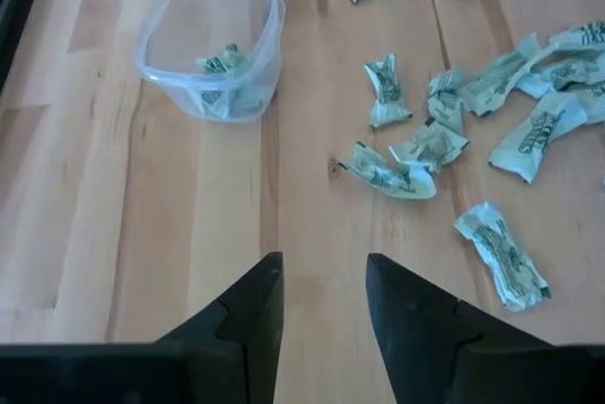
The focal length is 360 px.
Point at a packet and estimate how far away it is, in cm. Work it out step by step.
Location: (520, 284)
Endpoints: (472, 207), (531, 305)
Span in the image = sqrt((531 - 472)^2 + (305 - 207)^2) = 114 px
Physical span ≈ 5.6 cm
Depth = focal length * physical span / span in the image = 360 * 5.6 / 114 = 17.7 cm
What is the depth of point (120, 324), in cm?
21.3
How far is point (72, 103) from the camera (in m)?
0.29
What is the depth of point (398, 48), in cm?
25.7
